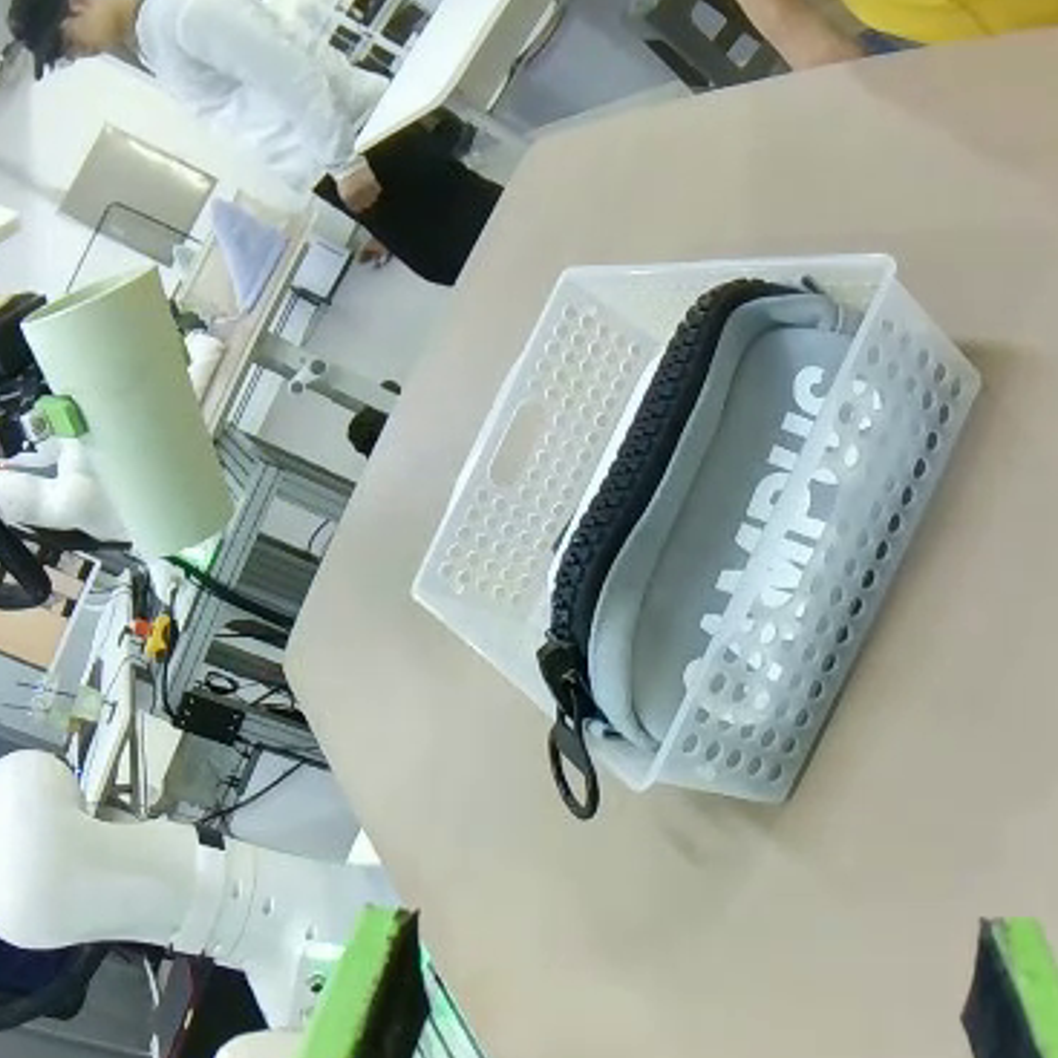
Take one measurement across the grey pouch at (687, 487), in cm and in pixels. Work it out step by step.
True size ≈ 21.6 cm
Edges: (553, 772), (782, 287)
Size in the image = √((782 − 553)² + (772 − 287)²) = 536 px
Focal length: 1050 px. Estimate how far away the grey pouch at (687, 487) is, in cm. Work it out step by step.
Depth = focal length × true size ÷ size in the image = 1050 × 21.6 ÷ 536 = 42.3 cm
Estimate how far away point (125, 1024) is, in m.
3.145
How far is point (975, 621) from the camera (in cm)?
36.5
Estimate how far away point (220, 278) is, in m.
2.387
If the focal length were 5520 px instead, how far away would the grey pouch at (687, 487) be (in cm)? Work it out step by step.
Depth = focal length × true size ÷ size in the image = 5520 × 21.6 ÷ 536 = 222.4 cm
